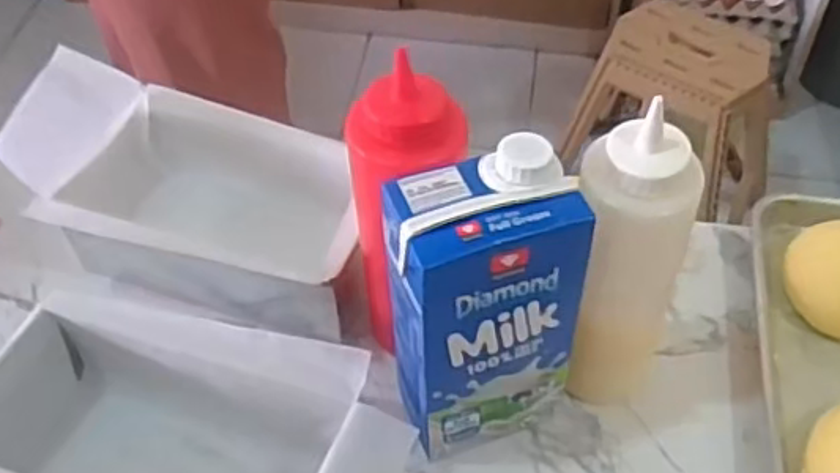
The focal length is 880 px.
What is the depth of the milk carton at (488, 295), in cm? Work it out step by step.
Opposite edges: (502, 138), (502, 431)
True span ≈ 16.2 cm
Apparent span = 431 - 138 = 293 px
Distance from the camera = focal length * true span / apparent span = 880 * 16.2 / 293 = 48.7 cm
